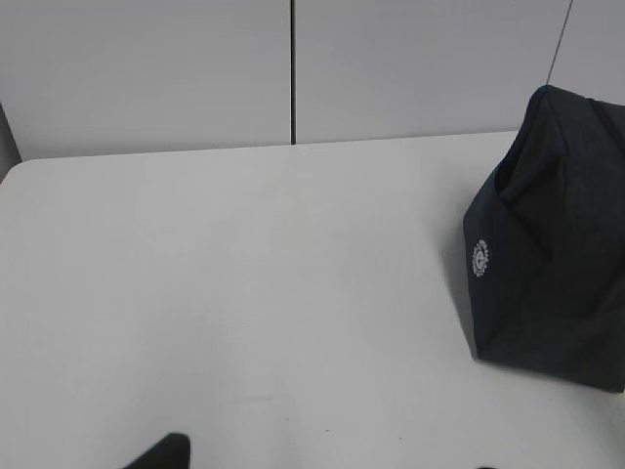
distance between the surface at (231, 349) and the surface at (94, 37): 0.42 m
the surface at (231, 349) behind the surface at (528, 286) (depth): 0.07 m
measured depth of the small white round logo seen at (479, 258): 0.44 m
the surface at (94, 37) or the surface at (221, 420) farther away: the surface at (94, 37)
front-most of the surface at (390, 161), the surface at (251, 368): the surface at (251, 368)
